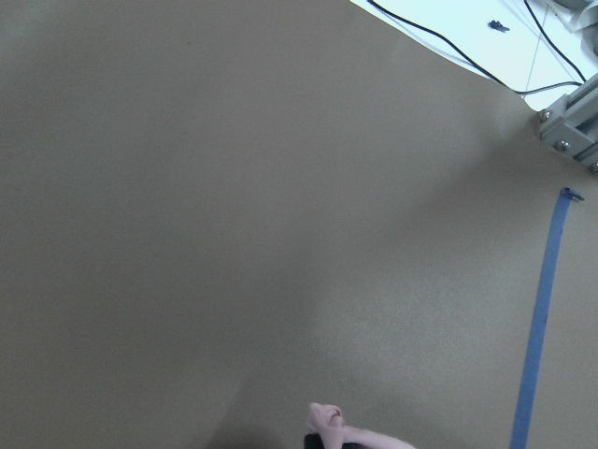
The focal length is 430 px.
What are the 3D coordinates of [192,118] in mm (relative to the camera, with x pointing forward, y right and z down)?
(252, -62, -63)

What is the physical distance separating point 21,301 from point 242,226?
107 millimetres

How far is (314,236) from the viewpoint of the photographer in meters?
0.246

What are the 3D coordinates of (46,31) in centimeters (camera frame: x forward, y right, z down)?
(24.7, -14.5, -11.2)

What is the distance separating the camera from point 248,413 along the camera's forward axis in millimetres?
201

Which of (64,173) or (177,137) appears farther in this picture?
(177,137)

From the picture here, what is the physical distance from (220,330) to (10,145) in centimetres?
14.0

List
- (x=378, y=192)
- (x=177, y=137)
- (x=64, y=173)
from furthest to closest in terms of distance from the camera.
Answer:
(x=378, y=192)
(x=177, y=137)
(x=64, y=173)

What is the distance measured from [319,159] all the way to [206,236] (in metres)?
0.086

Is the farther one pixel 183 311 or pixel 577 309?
pixel 577 309

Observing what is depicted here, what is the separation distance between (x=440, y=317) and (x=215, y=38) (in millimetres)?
221

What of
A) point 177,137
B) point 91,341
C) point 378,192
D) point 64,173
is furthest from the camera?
point 378,192

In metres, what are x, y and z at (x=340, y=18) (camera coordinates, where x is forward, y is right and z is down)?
(0.320, 0.030, -0.154)

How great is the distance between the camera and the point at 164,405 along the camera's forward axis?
19.2cm

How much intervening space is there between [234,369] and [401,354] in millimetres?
89

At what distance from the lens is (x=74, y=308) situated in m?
0.197

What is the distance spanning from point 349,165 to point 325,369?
124 mm

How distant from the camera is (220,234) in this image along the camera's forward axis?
0.756ft

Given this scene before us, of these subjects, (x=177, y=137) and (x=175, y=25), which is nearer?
(x=177, y=137)

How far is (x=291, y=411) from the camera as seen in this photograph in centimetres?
20.6

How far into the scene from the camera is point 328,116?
28.2 centimetres

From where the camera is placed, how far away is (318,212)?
25.2 cm

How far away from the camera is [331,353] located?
0.223m
